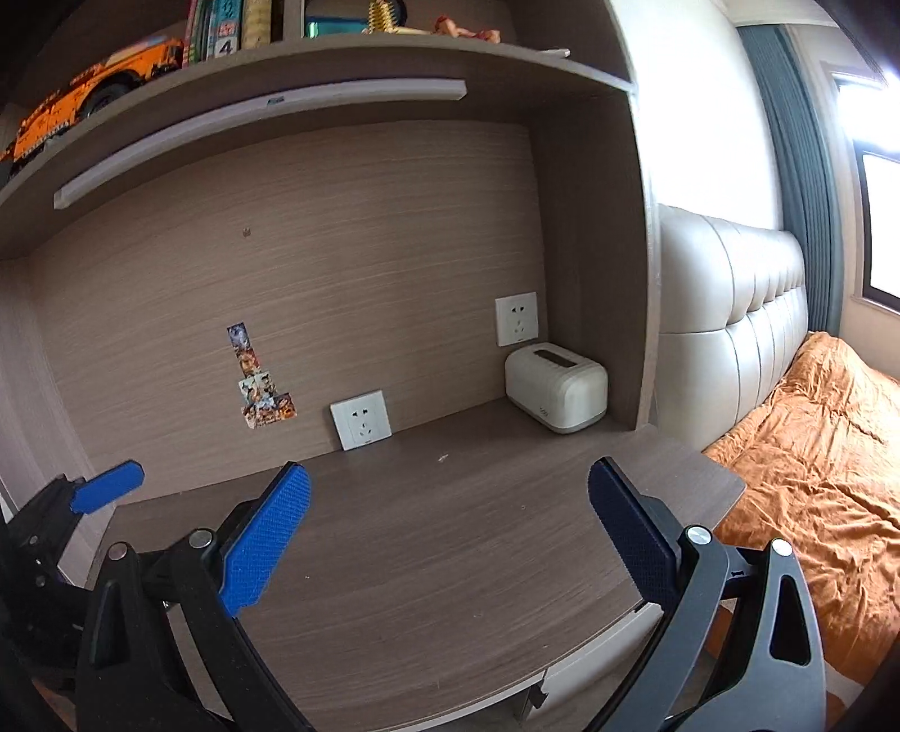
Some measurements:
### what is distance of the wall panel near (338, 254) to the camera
44.7 centimeters.

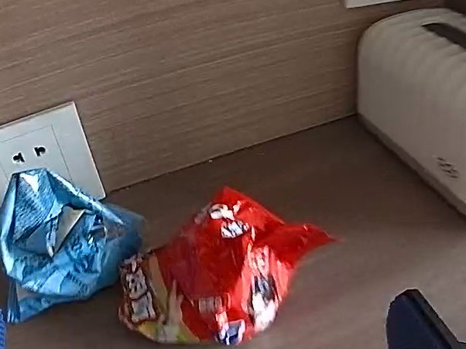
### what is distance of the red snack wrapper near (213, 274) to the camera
22.4 centimeters.

